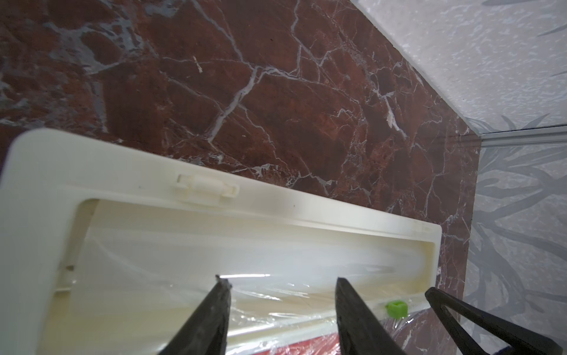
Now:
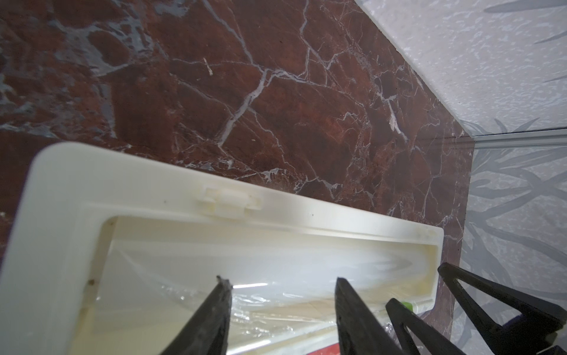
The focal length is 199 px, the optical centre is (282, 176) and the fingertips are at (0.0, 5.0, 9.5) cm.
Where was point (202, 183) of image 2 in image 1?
[176, 170]
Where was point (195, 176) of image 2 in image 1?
[170, 164]
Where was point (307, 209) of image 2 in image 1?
[289, 199]
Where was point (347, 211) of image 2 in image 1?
[333, 204]
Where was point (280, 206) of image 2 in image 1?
[262, 196]
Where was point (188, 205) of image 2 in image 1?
[164, 191]
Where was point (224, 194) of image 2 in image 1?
[198, 181]
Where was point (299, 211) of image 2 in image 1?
[281, 202]
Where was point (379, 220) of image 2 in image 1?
[369, 214]
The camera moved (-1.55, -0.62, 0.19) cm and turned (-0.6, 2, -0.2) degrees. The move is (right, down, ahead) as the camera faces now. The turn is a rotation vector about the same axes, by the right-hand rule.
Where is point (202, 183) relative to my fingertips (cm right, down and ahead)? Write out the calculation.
Same point in image 1: (176, 170)
Lens distortion: small
With the camera's turn undone = (176, 170) rotated by (0.6, -2, 0.2) degrees = (167, 167)
Shift in x = 167 − 202 = -35 px
Pixels from centre = 167 − 282 = -115 px
Depth = (focal length × move right − pixels from centre × move ahead) / shift = (199 × (-1.55) − (-115) × 0.19) / (-35) = (-308.45 − (-21.85)) / (-35) = -286.6 / (-35) = 8.2 cm
Right of the camera = (x − centre x) × depth / focal length = (202 − 282) × 8.2 / 199 = -3.3 cm
Down from the camera = (y − centre y) × depth / focal length = (183 − 176) × 8.2 / 199 = 0.3 cm
From the fingertips = (right, down, depth) − fingertips = (-3.3, 0.3, 8.2) − (0.0, 5.0, 9.5) = (-3.3, -4.7, -1.3) cm
Between the fingers? no
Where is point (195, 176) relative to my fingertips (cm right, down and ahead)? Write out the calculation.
Same point in image 1: (170, 164)
Lens distortion: small
With the camera's turn undone = (170, 164) rotated by (0.6, -2, 0.2) degrees = (161, 161)
Shift in x = 161 − 195 = -34 px
Pixels from centre = 161 − 282 = -121 px
Depth = (focal length × move right − pixels from centre × move ahead) / shift = (199 × (-1.55) − (-121) × 0.19) / (-34) = (-308.45 − (-22.99)) / (-34) = -285.46 / (-34) = 8.4 cm
Right of the camera = (x − centre x) × depth / focal length = (195 − 282) × 8.4 / 199 = -3.7 cm
Down from the camera = (y − centre y) × depth / focal length = (176 − 176) × 8.4 / 199 = 0.0 cm
From the fingertips = (right, down, depth) − fingertips = (-3.7, 0.0, 8.4) − (0.0, 5.0, 9.5) = (-3.7, -5.0, -1.1) cm
Between the fingers? no
